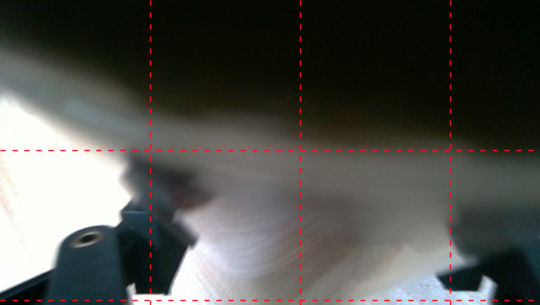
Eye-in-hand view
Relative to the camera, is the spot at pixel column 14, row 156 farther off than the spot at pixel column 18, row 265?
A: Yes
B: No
A: Yes
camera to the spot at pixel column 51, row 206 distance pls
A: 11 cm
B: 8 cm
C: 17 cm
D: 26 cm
C: 17 cm
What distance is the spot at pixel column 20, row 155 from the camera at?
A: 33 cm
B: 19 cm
B: 19 cm
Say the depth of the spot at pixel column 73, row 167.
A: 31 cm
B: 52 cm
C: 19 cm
C: 19 cm
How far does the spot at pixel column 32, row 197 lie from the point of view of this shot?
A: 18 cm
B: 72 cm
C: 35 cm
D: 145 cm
A: 18 cm
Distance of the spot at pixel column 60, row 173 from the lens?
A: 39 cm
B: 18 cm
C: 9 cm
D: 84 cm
B: 18 cm
